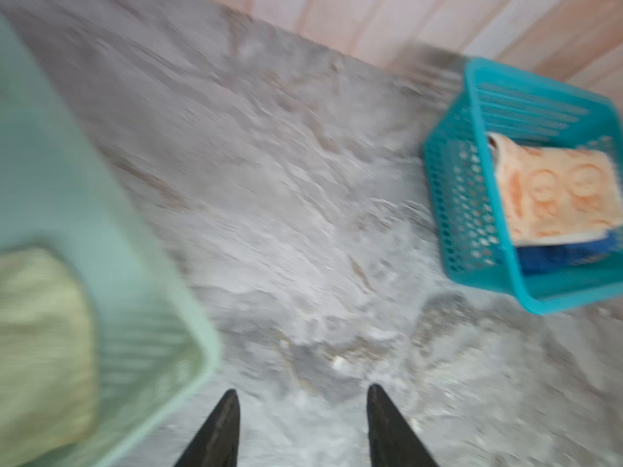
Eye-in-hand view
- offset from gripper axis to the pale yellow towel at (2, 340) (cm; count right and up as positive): (-19, -4)
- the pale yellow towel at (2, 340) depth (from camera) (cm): 17
